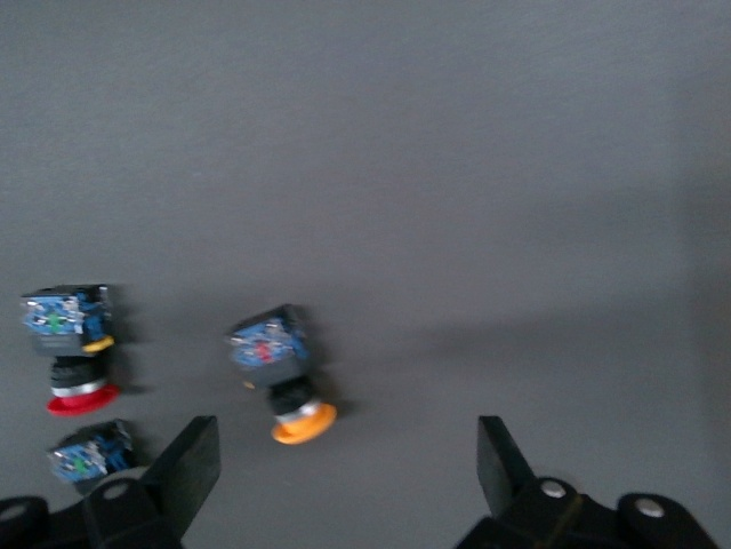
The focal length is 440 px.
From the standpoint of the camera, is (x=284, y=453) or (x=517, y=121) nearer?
(x=517, y=121)

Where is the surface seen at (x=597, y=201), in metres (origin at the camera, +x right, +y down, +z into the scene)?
(0.132, -0.043, 0.254)

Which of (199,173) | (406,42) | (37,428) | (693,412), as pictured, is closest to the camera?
(406,42)

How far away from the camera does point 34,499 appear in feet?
0.334

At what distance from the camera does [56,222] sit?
0.276 metres

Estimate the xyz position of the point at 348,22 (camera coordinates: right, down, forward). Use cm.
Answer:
(-1.1, -13.7, 23.7)

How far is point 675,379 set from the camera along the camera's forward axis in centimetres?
27.9

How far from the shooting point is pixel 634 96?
0.239 m

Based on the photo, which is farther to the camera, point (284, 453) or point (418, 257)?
point (284, 453)

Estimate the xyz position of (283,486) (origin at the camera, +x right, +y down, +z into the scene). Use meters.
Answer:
(-0.061, 0.151, 0.317)

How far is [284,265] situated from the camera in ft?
0.901

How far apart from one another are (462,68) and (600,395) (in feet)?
0.720

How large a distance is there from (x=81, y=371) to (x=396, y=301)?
202mm

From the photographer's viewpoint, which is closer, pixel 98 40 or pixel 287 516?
pixel 98 40

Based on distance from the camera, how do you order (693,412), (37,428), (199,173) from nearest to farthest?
1. (199,173)
2. (693,412)
3. (37,428)

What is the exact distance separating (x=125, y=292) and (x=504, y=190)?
0.806 ft

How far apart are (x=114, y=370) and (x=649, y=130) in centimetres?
36.4

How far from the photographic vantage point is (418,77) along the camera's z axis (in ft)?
0.795

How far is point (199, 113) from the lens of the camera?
25.4 centimetres

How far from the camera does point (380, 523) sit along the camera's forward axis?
0.320m

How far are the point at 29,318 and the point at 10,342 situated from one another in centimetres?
5.5

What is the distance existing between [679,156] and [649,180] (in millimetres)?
19

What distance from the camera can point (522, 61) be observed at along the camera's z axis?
0.237 meters
